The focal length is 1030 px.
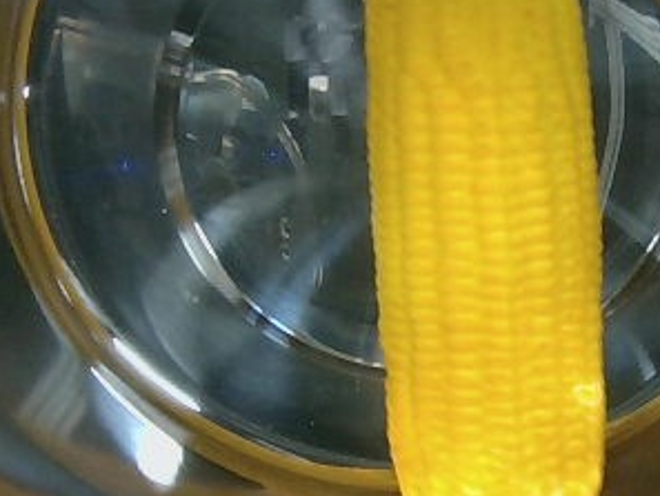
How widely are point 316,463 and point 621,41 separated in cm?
13.5

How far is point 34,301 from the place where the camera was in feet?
0.818

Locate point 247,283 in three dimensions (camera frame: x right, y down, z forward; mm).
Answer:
(-21, 9, 272)

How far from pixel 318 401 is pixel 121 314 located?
0.184 ft

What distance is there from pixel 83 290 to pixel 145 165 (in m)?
0.034

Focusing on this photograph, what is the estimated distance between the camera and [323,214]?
26.5 centimetres

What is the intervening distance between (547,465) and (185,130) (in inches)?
4.67

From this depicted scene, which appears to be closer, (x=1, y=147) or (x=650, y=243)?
(x=1, y=147)

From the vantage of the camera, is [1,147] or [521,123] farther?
[1,147]

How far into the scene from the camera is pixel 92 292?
26.3 centimetres

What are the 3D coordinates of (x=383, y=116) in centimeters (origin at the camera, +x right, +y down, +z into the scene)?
(1.0, -2.6, 20.2)

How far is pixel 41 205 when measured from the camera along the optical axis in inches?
9.90

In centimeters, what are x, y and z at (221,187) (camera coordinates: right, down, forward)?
(-2.7, -1.5, 26.3)

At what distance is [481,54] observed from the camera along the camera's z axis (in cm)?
19.0

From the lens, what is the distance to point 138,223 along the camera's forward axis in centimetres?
26.3

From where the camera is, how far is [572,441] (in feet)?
0.701

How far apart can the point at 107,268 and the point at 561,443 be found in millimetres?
120

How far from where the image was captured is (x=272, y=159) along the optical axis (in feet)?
0.854

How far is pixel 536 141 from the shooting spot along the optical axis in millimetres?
195

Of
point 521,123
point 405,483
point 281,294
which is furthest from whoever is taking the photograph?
point 281,294

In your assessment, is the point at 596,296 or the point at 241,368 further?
the point at 241,368

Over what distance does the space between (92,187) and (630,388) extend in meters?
0.147

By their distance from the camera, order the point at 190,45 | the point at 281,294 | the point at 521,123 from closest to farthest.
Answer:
the point at 521,123 < the point at 190,45 < the point at 281,294
